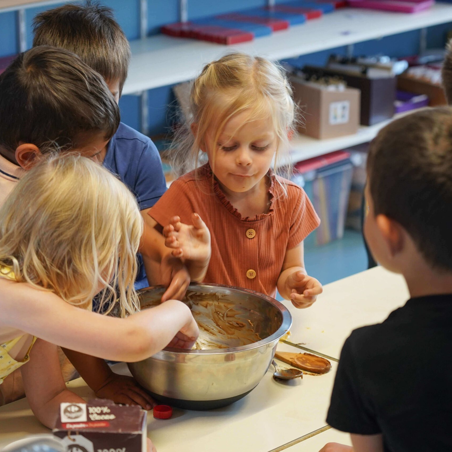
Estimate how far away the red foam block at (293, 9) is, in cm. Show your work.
Endpoints: (267, 6), (321, 16)
True size ≈ 26.3 cm
Size in the image = √((321 − 267)² + (16 − 6)²) = 55 px
Focal length ≈ 700 px
Distance from the camera = focal length × true size / size in the image = 700 × 26.3 / 55 = 334.7 cm
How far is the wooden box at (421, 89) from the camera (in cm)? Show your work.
Endpoints: (397, 82), (446, 99)
True size ≈ 26.8 cm
Size in the image = √((446 − 397)² + (99 − 82)²) = 52 px
Distance from the camera = focal length × true size / size in the image = 700 × 26.8 / 52 = 360.8 cm
